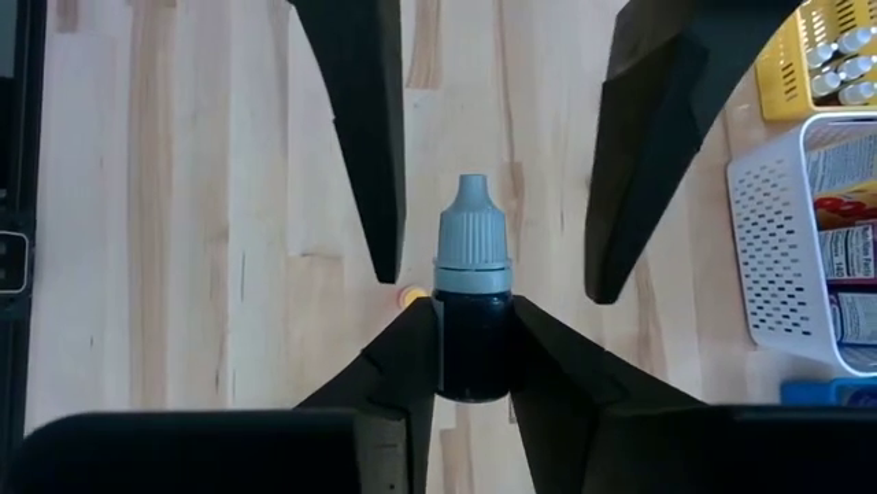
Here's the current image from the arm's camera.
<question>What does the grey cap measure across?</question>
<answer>Approx. 1.4cm</answer>
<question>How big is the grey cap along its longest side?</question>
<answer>Approx. 2.6cm</answer>
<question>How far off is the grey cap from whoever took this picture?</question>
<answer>Approx. 9.3cm</answer>
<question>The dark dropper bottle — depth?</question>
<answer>Approx. 9.2cm</answer>
